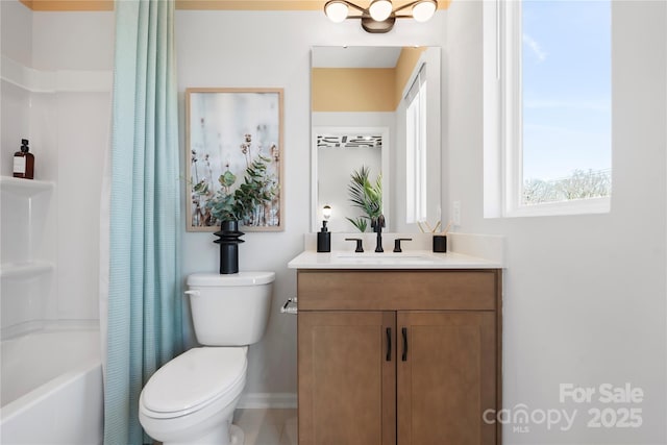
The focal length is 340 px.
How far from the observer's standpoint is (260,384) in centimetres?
200

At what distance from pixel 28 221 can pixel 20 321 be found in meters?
0.55

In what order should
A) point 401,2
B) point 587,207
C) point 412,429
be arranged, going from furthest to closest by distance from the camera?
point 401,2, point 412,429, point 587,207

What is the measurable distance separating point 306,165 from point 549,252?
132 cm

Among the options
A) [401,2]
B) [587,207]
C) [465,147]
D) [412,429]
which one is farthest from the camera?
[401,2]

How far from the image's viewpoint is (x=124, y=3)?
1.49m

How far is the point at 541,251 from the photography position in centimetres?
113

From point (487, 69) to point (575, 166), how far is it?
0.66 metres

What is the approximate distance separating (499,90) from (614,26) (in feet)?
2.07

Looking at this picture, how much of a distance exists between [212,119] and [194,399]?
146 cm

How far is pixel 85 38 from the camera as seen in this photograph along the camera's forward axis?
1.99m

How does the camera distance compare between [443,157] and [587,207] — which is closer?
[587,207]

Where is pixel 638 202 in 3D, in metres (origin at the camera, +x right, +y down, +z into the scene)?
(0.70, -0.05, 0.78)

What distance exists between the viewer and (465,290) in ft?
4.40

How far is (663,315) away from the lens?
746 mm

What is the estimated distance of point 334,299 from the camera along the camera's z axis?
4.36ft

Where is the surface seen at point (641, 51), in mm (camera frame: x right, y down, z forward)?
(700, -389, 777)

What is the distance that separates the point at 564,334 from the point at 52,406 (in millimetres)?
1777

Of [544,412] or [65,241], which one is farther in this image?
[65,241]

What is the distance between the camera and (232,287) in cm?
173

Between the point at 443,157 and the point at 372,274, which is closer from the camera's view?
the point at 372,274

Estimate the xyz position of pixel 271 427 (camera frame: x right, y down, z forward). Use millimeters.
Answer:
(-321, 1063, 1771)

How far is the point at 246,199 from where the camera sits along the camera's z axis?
192 centimetres
